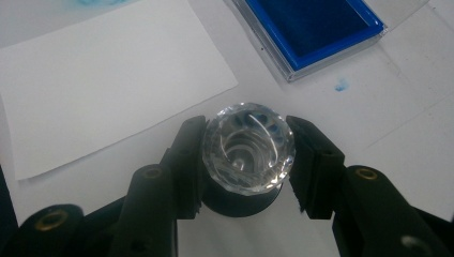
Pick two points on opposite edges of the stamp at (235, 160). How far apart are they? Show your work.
Physical size ≈ 3.2 cm
Endpoints: (203, 160), (293, 160)
Apparent size = 293 - 203 = 90 px
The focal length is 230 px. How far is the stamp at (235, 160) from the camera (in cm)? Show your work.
Distance from the camera = focal length * physical size / apparent size = 230 * 3.2 / 90 = 8.2 cm
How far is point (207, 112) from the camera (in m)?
0.162
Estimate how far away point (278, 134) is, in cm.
8.8
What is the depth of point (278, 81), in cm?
17.3
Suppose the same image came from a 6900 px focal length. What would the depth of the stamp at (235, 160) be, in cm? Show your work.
Distance from the camera = focal length * physical size / apparent size = 6900 * 3.2 / 90 = 245.3 cm
